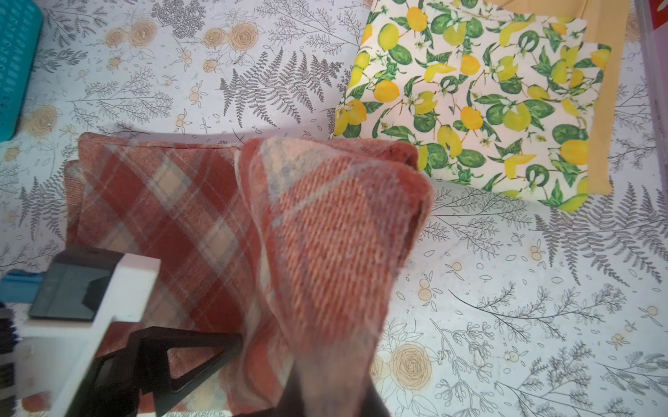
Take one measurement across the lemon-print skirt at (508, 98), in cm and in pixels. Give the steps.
True size: about 23.2 cm
Edges: (354, 61), (593, 119)
Size in pixels = sqrt((593 - 354)^2 + (119 - 61)^2) = 246 px
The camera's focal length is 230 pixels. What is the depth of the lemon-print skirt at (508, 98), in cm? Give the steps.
Distance = focal length * true size / size in pixels = 230 * 23.2 / 246 = 21.7 cm
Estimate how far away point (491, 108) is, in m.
0.222
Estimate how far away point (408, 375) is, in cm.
22.7
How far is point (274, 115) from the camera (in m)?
0.285
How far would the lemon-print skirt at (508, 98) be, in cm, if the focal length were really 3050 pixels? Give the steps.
Distance = focal length * true size / size in pixels = 3050 * 23.2 / 246 = 287.6 cm
